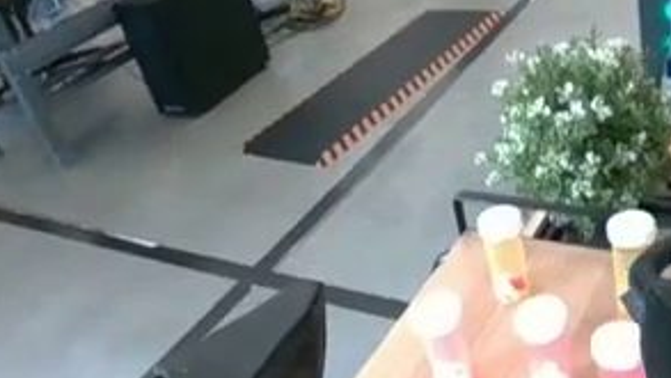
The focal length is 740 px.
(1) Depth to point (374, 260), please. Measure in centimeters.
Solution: 221.9 centimeters
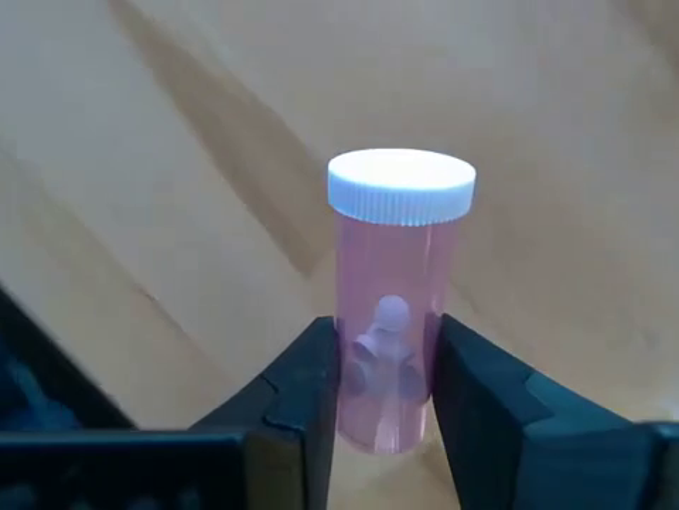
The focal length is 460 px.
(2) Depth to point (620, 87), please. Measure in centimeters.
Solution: 11.7 centimeters
